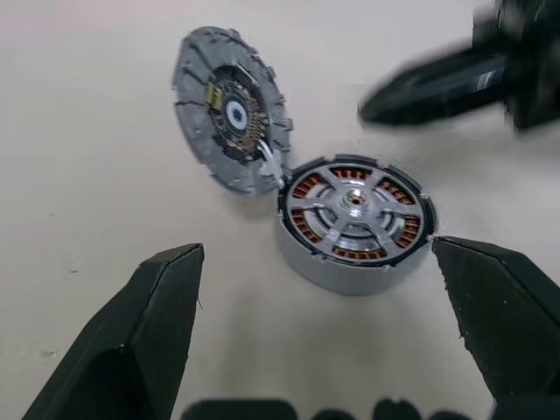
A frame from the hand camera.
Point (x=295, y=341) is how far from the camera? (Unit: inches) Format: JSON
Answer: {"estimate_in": 6}
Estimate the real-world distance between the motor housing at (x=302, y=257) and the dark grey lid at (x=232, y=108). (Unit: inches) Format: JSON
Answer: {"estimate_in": 3}
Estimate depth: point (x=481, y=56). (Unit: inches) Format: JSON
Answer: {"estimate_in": 6}
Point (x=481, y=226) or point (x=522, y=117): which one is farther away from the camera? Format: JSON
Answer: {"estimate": "point (x=481, y=226)"}
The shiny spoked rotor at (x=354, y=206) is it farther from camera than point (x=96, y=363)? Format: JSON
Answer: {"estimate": true}
